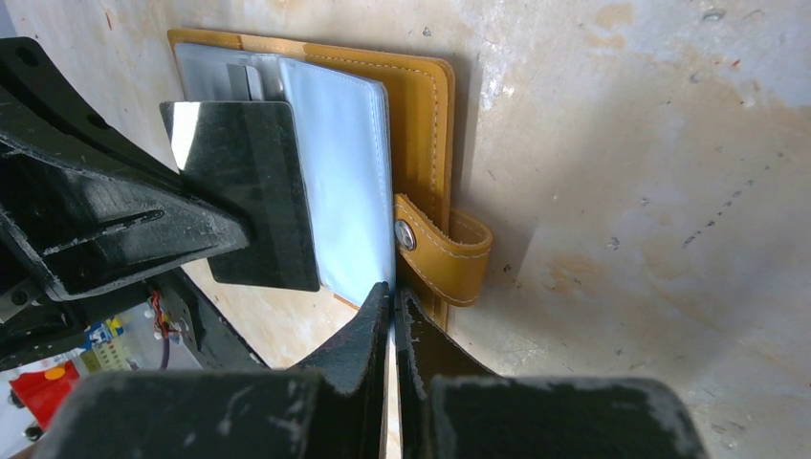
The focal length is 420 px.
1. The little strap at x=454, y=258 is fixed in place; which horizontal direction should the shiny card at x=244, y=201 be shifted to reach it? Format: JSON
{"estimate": "right"}
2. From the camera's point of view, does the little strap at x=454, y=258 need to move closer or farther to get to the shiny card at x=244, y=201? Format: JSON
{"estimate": "farther"}
